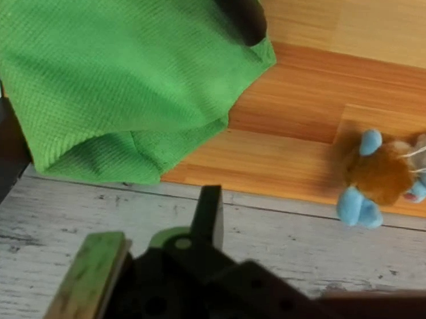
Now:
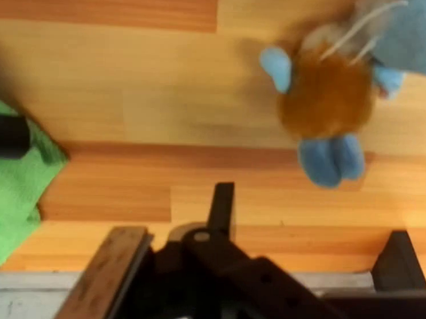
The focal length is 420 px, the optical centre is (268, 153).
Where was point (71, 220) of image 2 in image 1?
[246, 131]
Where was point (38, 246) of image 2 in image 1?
[206, 156]
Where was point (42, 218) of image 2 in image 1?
[222, 125]
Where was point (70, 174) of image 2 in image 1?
[265, 81]
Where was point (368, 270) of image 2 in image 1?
out of view
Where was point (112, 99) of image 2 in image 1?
[331, 8]
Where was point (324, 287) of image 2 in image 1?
out of view
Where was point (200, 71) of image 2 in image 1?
out of view
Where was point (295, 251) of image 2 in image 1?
out of view
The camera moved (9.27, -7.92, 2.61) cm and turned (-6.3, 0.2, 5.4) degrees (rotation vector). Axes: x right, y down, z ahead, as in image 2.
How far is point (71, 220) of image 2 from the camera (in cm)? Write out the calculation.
Same point in image 1: (246, 131)
Lens distortion: small
With the camera's turn undone = (246, 131) rotated by (6.3, -0.2, -5.4) degrees = (240, 87)
Shift in x = 240 − 71 = 169 px
Pixels from centre = 240 − 268 = -28 px
Depth = (focal length × move right − pixels from centre × move ahead) ÷ shift = (420 × 9.27 − (-28) × 2.61) ÷ 169 = (3893.4 − (-73.08)) ÷ 169 = 3966.48 ÷ 169 = 23.5 cm
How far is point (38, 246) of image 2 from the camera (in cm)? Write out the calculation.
Same point in image 1: (206, 156)
Lens distortion: small
With the camera's turn undone = (206, 156) rotated by (6.3, -0.2, -5.4) degrees = (203, 116)
Shift in x = 203 − 38 = 165 px
Pixels from centre = 203 − 268 = -65 px
Depth = (focal length × move right − pixels from centre × move ahead) ÷ shift = (420 × 9.27 − (-65) × 2.61) ÷ 165 = (3893.4 − (-169.65)) ÷ 165 = 4063.05 ÷ 165 = 24.6 cm
